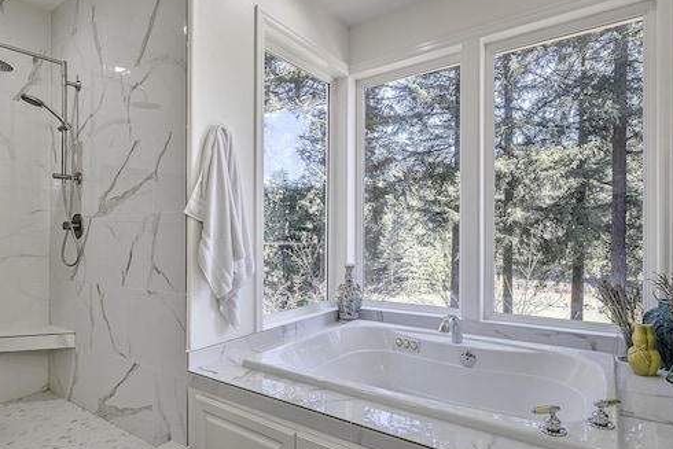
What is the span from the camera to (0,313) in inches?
101

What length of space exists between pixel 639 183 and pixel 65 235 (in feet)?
11.3

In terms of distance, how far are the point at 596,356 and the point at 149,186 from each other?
97.0 inches

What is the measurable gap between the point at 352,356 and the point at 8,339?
213 cm

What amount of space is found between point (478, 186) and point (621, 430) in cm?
151

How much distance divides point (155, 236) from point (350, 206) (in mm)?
1417

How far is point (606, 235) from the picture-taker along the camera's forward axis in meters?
2.13

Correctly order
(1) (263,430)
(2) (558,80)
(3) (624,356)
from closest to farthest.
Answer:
(1) (263,430) → (3) (624,356) → (2) (558,80)

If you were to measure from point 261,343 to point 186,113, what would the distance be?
127 centimetres

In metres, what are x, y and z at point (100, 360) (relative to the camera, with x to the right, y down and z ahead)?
(-1.39, 0.81, 2.34)

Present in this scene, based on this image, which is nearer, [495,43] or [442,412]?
[442,412]

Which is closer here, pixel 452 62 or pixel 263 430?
pixel 263 430

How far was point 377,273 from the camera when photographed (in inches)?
116

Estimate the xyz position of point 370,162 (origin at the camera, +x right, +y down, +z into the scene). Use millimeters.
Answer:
(256, -466, 2997)

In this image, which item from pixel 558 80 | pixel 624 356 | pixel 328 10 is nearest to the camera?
pixel 624 356

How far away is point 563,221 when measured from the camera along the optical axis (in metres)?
2.25

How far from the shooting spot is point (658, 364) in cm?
169

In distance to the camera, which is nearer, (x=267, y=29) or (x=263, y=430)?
(x=263, y=430)

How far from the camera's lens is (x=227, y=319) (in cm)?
200

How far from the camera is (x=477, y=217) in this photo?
96.4 inches

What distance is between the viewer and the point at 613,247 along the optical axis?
212cm

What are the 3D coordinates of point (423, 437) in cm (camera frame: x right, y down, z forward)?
(27, 67, 123)

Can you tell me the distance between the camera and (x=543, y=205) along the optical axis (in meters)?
2.31
